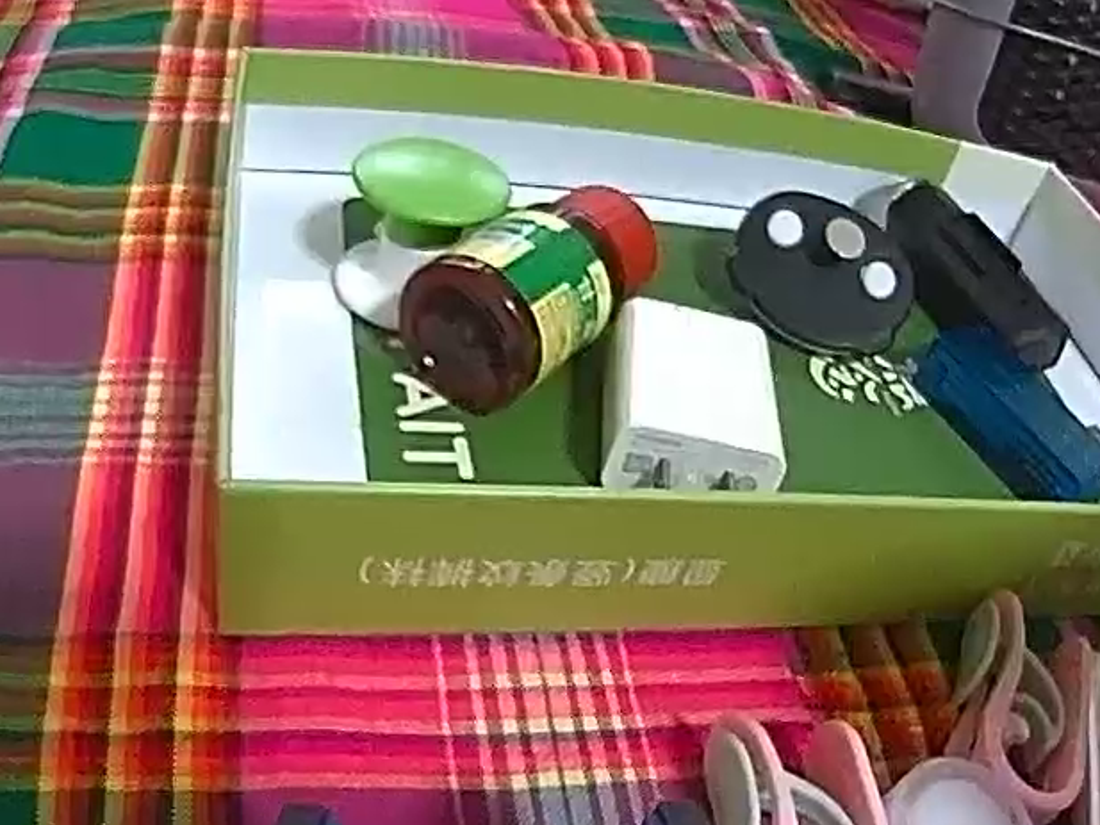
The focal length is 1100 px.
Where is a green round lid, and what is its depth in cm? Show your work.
Location: (419, 180)
Opposite edges: (352, 174), (510, 193)
Apparent size = √((510 - 352)² + (193 - 174)²) = 159 px
Real size ≈ 3.2 cm
Distance = focal length · real size / apparent size = 1100 · 3.2 / 159 = 22.1 cm
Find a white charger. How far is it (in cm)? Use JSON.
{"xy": [687, 391], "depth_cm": 20.1}
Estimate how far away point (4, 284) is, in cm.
22.1
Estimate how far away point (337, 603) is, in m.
0.168
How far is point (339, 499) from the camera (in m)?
0.151
